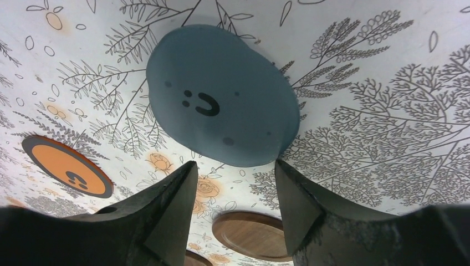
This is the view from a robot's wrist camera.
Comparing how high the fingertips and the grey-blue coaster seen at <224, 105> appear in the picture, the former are lower.
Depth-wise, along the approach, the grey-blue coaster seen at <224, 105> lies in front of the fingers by 1.0 cm.
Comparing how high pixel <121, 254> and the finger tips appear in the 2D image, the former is lower.
